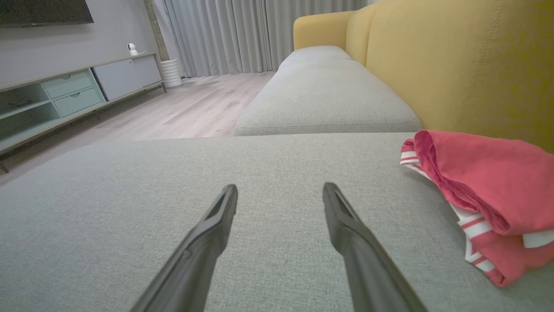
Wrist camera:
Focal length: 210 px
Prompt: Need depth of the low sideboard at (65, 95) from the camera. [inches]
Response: 66.9 in.

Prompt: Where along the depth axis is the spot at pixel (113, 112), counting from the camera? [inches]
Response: 92.5 in.

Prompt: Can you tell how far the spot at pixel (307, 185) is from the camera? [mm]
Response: 286 mm.

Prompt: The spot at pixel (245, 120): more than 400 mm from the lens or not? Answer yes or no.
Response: Yes.

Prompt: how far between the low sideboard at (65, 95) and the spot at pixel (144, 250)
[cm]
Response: 231.0 cm.

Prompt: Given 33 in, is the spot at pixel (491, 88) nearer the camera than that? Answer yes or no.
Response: Yes.

